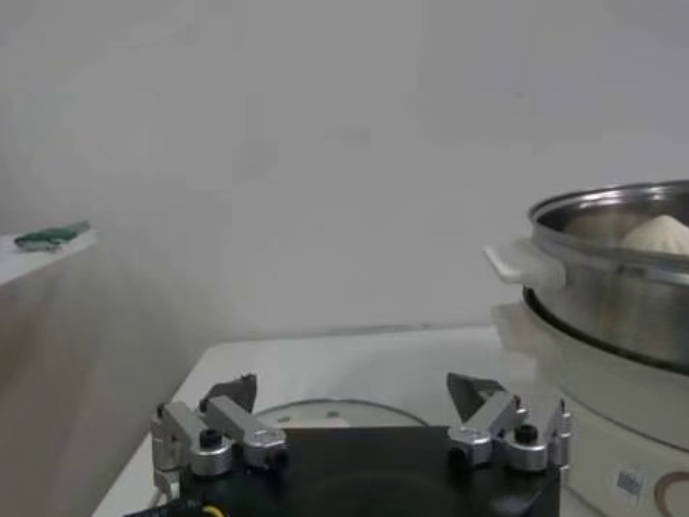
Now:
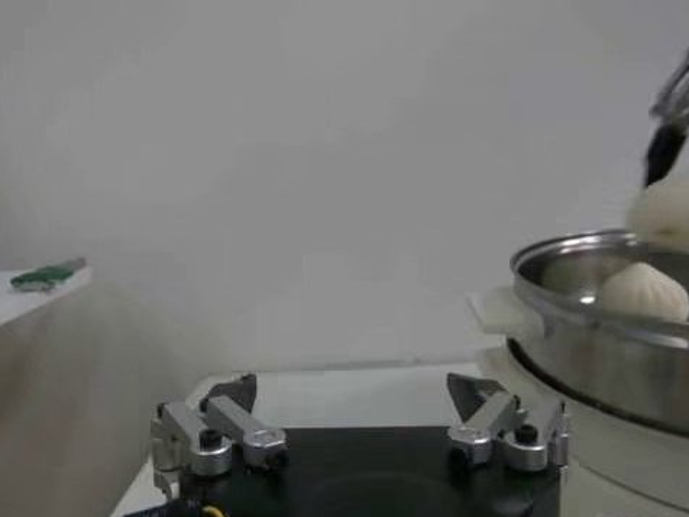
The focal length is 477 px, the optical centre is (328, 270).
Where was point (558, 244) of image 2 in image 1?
[577, 198]
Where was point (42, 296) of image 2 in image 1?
[47, 255]
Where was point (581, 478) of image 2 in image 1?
[600, 430]
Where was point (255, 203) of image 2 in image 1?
[261, 165]
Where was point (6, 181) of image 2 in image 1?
[7, 145]
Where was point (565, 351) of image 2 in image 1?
[587, 298]
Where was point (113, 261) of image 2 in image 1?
[118, 226]
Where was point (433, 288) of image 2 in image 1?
[443, 252]
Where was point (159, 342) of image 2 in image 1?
[166, 309]
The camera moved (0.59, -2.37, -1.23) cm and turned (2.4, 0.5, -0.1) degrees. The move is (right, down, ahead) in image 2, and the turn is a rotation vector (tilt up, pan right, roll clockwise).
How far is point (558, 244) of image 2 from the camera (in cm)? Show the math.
Same point in image 1: (577, 198)
Lens distortion: small
With the camera's turn undone = (577, 198) rotated by (-2.4, -0.5, 0.1) degrees = (571, 219)
Disparity in y = 219 - 244 = -25 px
Pixels from centre = 219 - 270 = -51 px
Depth = (focal length · move down - pixels from centre · move ahead) / disparity = (477 · (-2.37) - (-51) · (-1.23)) / (-25) = (-1130.49 - 62.73) / (-25) = -1193.22 / (-25) = 47.7 cm
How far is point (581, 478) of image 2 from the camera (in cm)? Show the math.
Same point in image 1: (600, 430)
Lens distortion: small
With the camera's turn undone = (600, 430) rotated by (-2.4, -0.5, 0.1) degrees = (598, 452)
Disparity in y = 452 - 478 = -26 px
Pixels from centre = 452 - 270 = 182 px
Depth = (focal length · move down - pixels from centre · move ahead) / disparity = (477 · (-2.37) - 182 · (-1.23)) / (-26) = (-1130.49 - (-223.86)) / (-26) = -906.63 / (-26) = 34.9 cm
